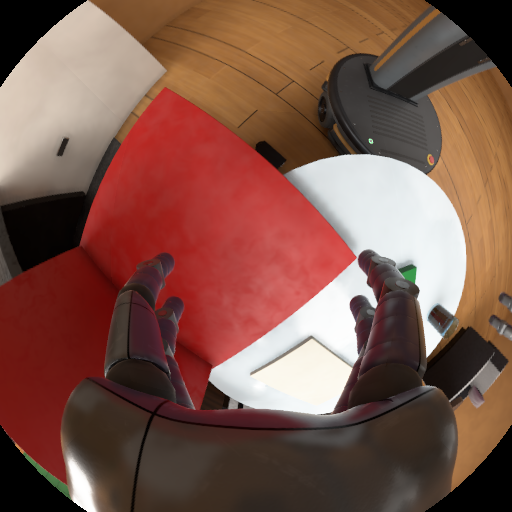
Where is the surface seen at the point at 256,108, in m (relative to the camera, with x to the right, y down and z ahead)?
(0.002, -0.685, 0.667)

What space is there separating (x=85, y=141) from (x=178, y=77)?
60.3 cm

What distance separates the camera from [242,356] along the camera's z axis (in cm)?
44.0

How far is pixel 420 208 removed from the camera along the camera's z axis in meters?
0.29

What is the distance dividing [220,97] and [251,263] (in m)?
0.86

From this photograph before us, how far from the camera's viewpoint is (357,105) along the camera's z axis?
0.42 m

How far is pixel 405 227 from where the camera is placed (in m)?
0.31

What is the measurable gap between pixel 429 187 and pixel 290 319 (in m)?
0.46

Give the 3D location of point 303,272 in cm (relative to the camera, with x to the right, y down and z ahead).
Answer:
(8.5, 2.9, 32.1)

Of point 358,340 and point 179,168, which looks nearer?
point 358,340

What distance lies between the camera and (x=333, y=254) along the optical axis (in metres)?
0.31

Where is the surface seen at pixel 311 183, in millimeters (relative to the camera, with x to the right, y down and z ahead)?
(98, -128, 299)

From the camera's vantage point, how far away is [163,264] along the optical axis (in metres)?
0.13

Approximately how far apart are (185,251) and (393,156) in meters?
0.74

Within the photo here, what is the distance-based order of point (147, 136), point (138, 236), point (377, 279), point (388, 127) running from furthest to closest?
point (388, 127)
point (138, 236)
point (147, 136)
point (377, 279)

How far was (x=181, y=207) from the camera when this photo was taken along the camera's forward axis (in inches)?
11.65

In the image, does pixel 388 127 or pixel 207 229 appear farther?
pixel 388 127

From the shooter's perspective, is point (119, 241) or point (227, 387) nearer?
point (119, 241)

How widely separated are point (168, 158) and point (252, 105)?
0.68 m

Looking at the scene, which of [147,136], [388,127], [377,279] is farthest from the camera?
[388,127]

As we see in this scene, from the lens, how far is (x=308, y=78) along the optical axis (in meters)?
0.59

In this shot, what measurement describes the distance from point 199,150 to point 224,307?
29.5cm

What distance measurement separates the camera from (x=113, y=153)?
28.92 inches
